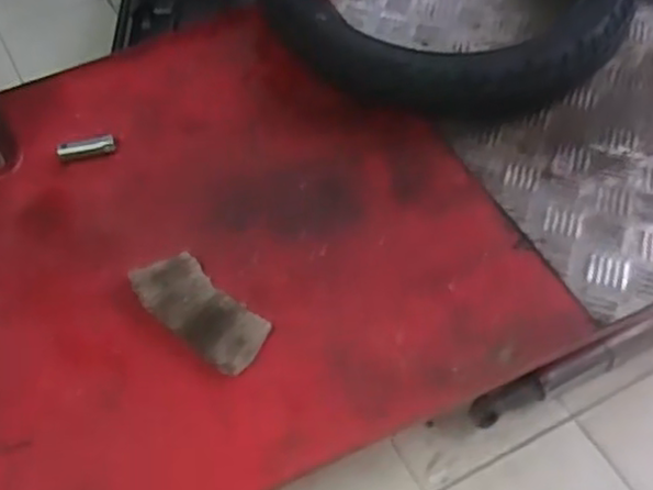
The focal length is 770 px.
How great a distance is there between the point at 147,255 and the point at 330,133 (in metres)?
0.27

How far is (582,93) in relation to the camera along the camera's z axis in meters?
0.98

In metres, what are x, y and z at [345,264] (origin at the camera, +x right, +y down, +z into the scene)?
(0.019, 0.020, 0.840)

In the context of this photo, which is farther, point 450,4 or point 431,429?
point 450,4

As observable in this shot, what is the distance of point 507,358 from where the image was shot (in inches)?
30.98

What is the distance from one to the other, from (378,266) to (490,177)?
0.585 ft

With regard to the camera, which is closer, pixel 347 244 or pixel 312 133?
pixel 347 244

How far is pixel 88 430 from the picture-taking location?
2.316 ft

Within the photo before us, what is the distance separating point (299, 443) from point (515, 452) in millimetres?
295

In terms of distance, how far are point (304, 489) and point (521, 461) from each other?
0.24 m

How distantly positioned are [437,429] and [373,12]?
1.823 feet

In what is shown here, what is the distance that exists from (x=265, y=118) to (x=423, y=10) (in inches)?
11.50

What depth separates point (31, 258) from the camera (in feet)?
2.71

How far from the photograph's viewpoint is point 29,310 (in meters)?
0.79

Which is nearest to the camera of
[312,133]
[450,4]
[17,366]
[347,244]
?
[17,366]

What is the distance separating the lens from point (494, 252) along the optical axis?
0.84 m

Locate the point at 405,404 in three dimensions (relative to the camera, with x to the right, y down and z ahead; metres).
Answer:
(0.074, 0.153, 0.757)

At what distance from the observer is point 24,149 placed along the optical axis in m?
0.88

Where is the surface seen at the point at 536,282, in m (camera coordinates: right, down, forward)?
(0.215, 0.039, 0.830)

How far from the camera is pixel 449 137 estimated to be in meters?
0.93

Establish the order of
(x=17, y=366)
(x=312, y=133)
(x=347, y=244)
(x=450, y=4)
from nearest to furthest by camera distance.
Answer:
1. (x=17, y=366)
2. (x=347, y=244)
3. (x=312, y=133)
4. (x=450, y=4)

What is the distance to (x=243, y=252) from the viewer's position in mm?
856

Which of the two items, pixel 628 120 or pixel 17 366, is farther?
pixel 628 120
